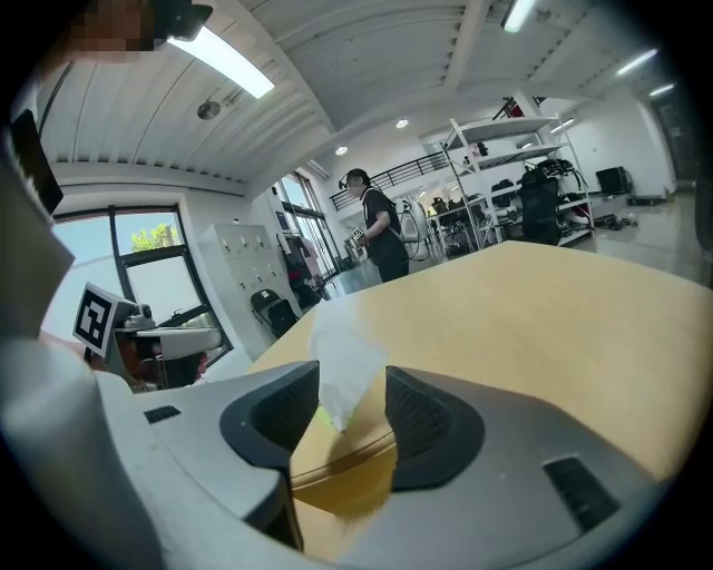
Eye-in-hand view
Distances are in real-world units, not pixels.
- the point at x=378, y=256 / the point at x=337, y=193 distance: 455 cm.
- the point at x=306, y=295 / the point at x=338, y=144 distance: 260 cm.
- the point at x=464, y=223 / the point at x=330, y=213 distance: 382 cm.
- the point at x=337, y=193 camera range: 499 cm.
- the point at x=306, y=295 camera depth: 310 cm.
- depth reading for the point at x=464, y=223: 361 cm.
